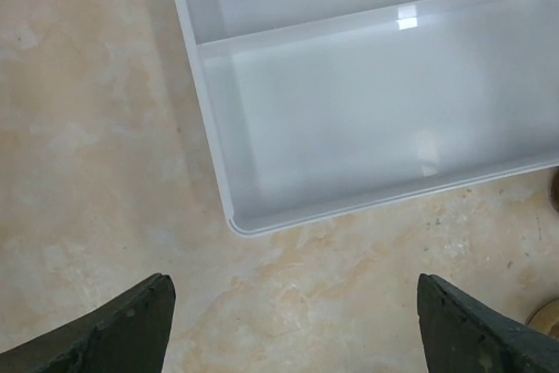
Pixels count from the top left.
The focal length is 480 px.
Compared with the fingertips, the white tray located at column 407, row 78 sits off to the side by 7.0 centimeters to the right.
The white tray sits 29.6 centimeters from the camera.
